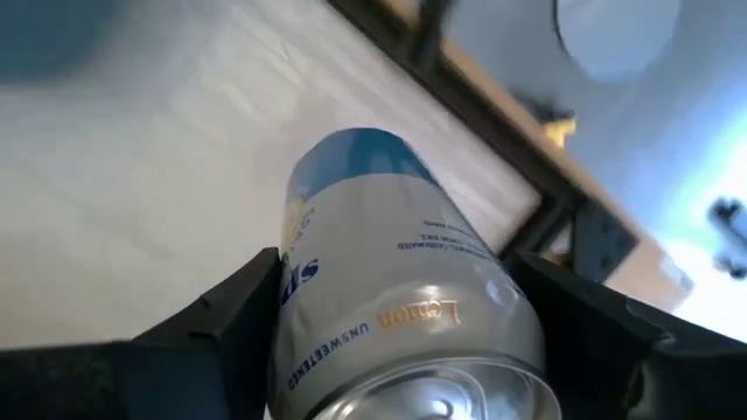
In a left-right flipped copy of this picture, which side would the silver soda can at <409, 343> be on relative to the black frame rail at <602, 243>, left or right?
right

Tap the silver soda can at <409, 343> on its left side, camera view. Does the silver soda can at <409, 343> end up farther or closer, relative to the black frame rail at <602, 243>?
closer

